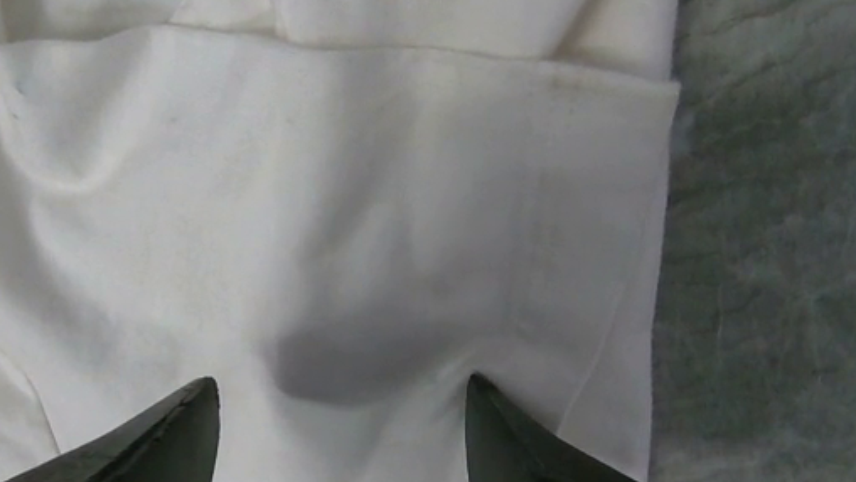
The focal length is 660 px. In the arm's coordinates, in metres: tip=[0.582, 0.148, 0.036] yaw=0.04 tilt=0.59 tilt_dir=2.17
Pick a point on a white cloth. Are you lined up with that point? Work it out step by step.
White cloth: pixel (351, 206)
Going straight down, the gripper lands at: (347, 383)
Error right in the picture ≈ 0.002 m
Error up in the picture ≈ 0.042 m
Picture right, in the arm's axes = (cos(yaw), sin(yaw)) = (cos(0.04), sin(0.04)) = (0.999, 0.040)
Picture up, in the arm's axes = (-sin(yaw), cos(yaw)) = (-0.040, 0.999)
Move = error right × picture right + error up × picture up = 0.002 × (0.999, 0.040) + 0.042 × (-0.040, 0.999) = (0.000, 0.042) m
Target = tip + move = (0.582, 0.148) + (0.000, 0.042) = (0.582, 0.190) m
Length of the move = √(0.000² + 0.042²) = 0.042 m
Lined up (within 0.02 m)? 0.042 ≥ 0.02, so no
